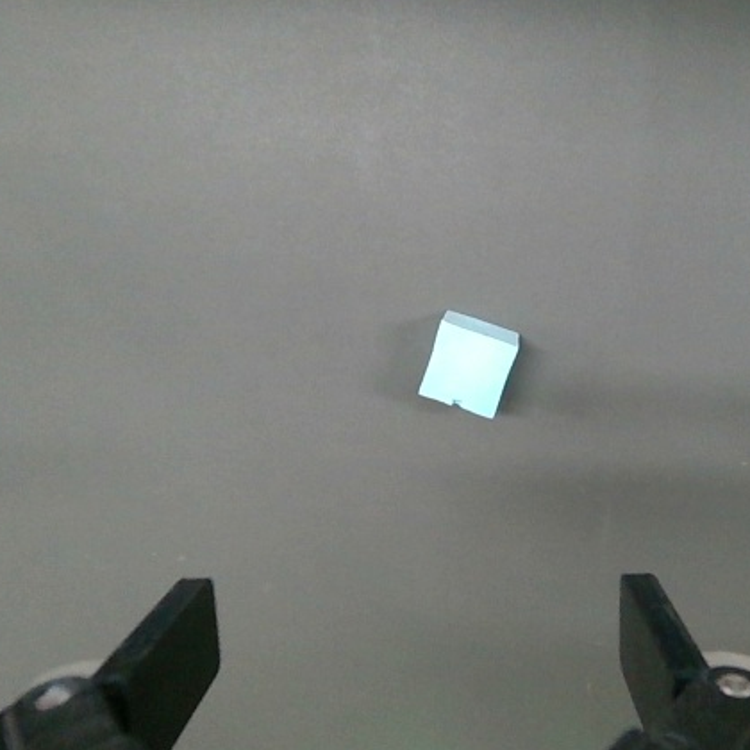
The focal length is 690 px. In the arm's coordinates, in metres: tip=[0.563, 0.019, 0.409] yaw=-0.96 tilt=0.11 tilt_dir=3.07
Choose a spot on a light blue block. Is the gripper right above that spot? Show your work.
Light blue block: at (472, 356)
Where the gripper would land: (484, 359)
Gap right in the picture: about -0.009 m
Gap up in the picture: about 0.003 m
Picture right, in the arm's axes = (cos(yaw), sin(yaw)) = (cos(-0.96), sin(-0.96)) = (0.574, -0.819)
Picture up, in the arm's axes = (-sin(yaw), cos(yaw)) = (0.819, 0.574)
Move = gap right * picture right + gap up * picture up = -0.009 * (0.574, -0.819) + 0.003 * (0.819, 0.574) = (-0.003, 0.009) m
Goal = tip + move = (0.563, 0.019) + (-0.003, 0.009) = (0.560, 0.028) m
Length of the move = sqrt((-0.003)^2 + 0.009^2) = 0.009 m
Lined up (within 0.02 m)? 0.009 < 0.02, so yes
